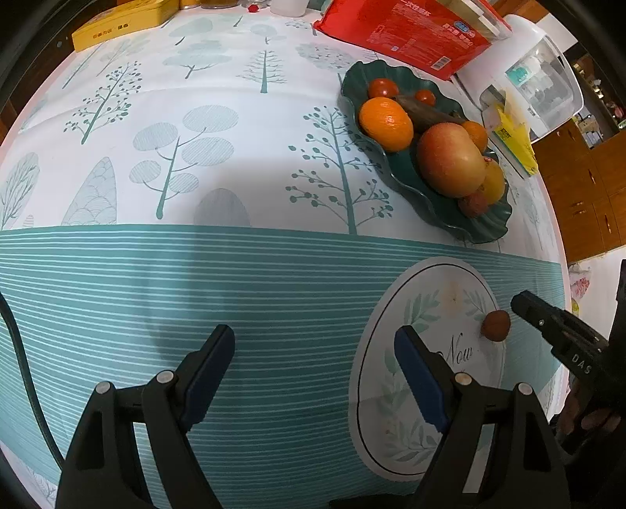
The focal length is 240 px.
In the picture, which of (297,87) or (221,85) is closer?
(221,85)

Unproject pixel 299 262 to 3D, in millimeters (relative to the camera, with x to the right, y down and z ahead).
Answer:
(-7, -2, 145)

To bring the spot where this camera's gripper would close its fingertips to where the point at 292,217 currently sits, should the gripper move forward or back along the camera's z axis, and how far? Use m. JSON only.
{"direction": "forward", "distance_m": 0.020}

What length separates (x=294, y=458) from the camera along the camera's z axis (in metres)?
0.116

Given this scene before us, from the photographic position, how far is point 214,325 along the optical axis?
12.2cm

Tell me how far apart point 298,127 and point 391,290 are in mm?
144

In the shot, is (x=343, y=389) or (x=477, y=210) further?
(x=477, y=210)

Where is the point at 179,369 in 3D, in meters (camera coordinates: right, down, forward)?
(-0.049, 0.039, 0.075)

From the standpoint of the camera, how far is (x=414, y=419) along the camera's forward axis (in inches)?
5.71

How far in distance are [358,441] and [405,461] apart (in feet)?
0.191

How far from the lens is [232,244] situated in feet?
0.443

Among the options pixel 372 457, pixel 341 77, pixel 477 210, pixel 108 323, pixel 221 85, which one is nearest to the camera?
pixel 108 323

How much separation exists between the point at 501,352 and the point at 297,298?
0.239 m

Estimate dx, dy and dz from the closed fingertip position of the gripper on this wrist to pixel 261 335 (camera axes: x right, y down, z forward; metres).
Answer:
(-0.028, 0.004, -0.002)

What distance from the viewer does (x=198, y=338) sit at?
0.118 m

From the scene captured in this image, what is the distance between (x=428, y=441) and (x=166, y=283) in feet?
0.750

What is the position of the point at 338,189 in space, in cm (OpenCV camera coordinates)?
(1.9, -5.5, 16.6)

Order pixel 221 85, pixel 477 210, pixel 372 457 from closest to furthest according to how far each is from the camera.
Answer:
pixel 372 457, pixel 221 85, pixel 477 210

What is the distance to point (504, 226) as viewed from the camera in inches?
7.80

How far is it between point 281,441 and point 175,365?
3.03 inches

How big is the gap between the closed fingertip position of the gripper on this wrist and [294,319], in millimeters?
12

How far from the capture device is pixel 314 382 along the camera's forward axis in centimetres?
13.2

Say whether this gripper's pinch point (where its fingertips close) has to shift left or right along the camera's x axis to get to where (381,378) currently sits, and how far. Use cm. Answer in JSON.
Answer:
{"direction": "right", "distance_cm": 4.7}

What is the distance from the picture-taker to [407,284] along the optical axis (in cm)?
16.6

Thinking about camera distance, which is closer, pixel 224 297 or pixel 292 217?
pixel 224 297

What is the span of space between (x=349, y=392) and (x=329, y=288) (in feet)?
0.225

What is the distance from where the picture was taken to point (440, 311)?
0.172 metres
